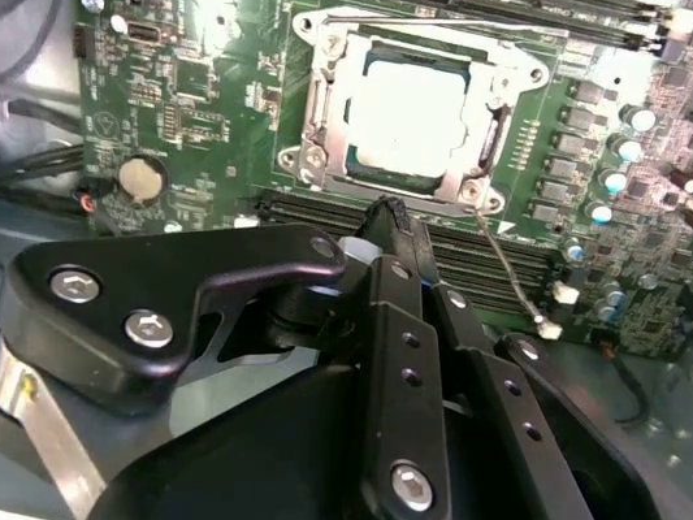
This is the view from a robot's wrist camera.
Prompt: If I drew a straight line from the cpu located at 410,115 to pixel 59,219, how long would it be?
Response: 19.5 cm.

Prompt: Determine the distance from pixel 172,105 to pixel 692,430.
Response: 25.5 cm.

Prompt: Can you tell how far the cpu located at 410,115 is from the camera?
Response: 21.1 cm.

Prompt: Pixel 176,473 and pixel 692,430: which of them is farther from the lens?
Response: Pixel 692,430.

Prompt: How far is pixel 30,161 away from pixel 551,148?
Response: 24.8 cm.

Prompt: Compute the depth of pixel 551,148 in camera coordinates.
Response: 21.8 cm.

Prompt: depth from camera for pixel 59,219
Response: 27.7 cm.

